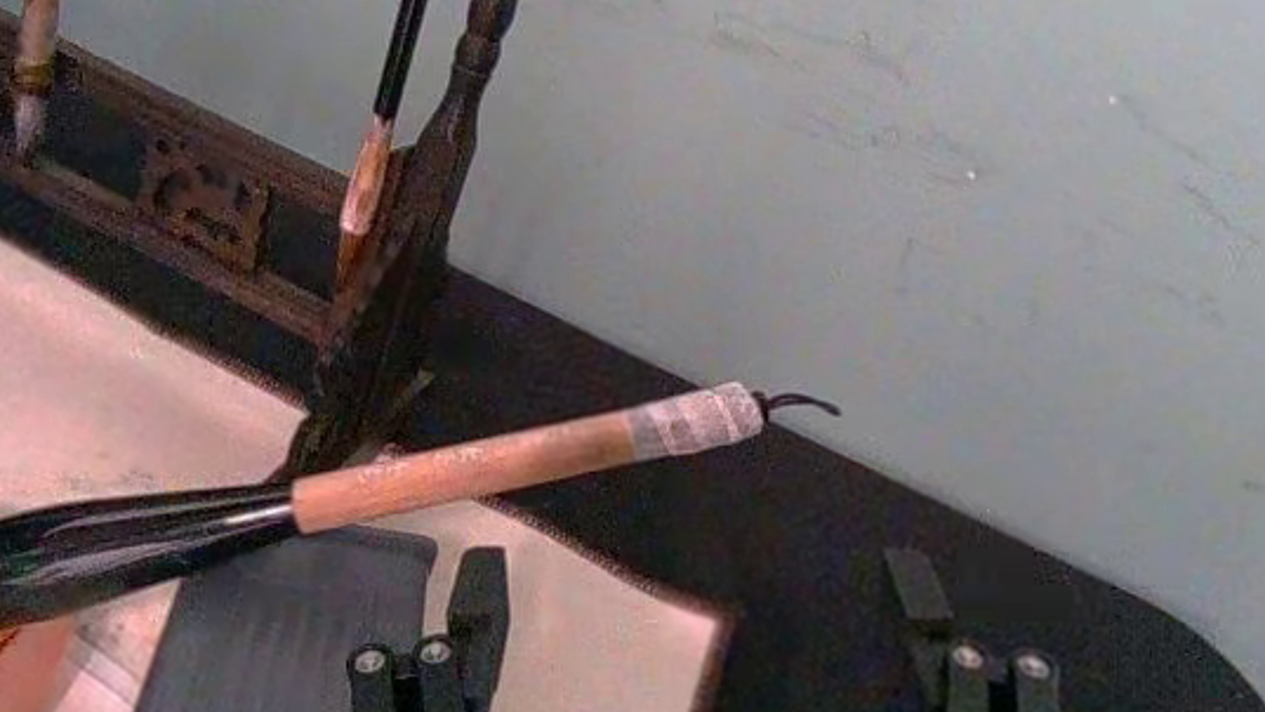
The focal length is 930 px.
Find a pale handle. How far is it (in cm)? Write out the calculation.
Location: (696, 423)
Edge pixels: (295, 510), (760, 407)
Size in pixels = sqrt((760 - 295)**2 + (510 - 407)**2) = 476 px
Physical size ~ 11.4 cm
Depth = focal length * physical size / size in pixels = 930 * 11.4 / 476 = 22.3 cm
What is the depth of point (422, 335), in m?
0.338
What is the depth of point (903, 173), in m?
0.419
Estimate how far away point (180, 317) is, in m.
0.367
